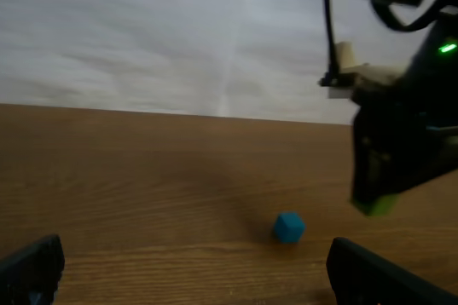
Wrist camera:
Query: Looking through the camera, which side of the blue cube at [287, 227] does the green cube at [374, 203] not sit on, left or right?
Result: left
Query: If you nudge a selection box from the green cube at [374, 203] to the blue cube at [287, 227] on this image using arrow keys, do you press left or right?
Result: left
